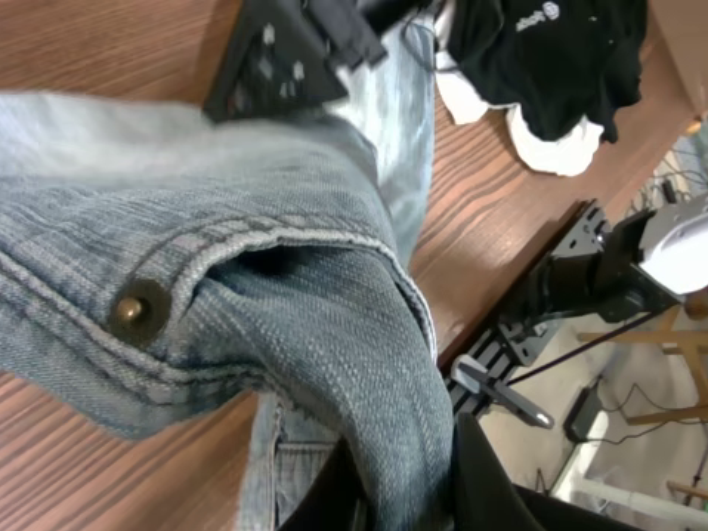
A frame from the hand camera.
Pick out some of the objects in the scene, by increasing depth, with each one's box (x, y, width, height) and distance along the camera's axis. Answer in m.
white cloth: [435, 0, 168, 176]; 0.585 m
black cloth: [448, 0, 199, 142]; 0.590 m

